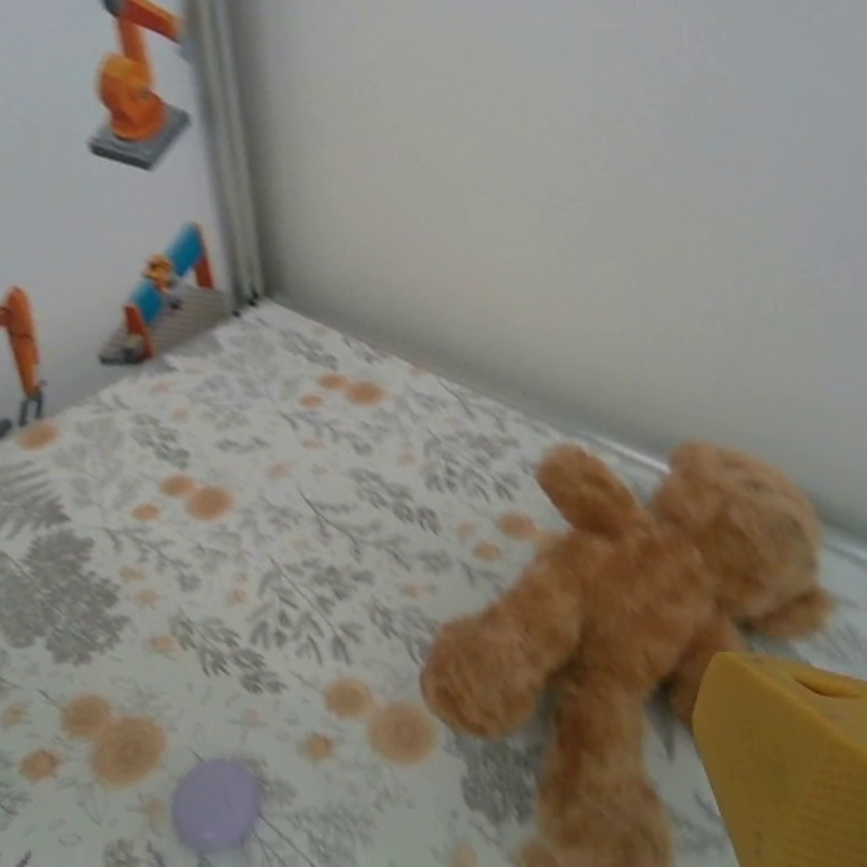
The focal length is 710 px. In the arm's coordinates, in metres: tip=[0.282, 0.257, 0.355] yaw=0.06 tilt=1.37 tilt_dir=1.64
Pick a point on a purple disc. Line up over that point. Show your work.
Purple disc: at (217, 795)
Going straight down, the gripper lands: below the picture
Gap right in the picture ≈ -0.090 m
Gap up in the picture ≈ 0.139 m
Picture right, in the arm's axes = (cos(yaw), sin(yaw)) = (cos(0.06), sin(0.06)) = (0.998, 0.060)
Picture up, in the arm's axes = (-sin(yaw), cos(yaw)) = (-0.060, 0.998)
Move = gap right * picture right + gap up * picture up = -0.090 * (0.998, 0.060) + 0.139 * (-0.060, 0.998) = (-0.098, 0.133) m
New position = tip + move = (0.282, 0.257) + (-0.098, 0.133) = (0.184, 0.390) m
Length of the move = sqrt((-0.098)^2 + 0.133^2) = 0.165 m
Already lined up (within 0.02 m)? 0.165 >= 0.02, so no
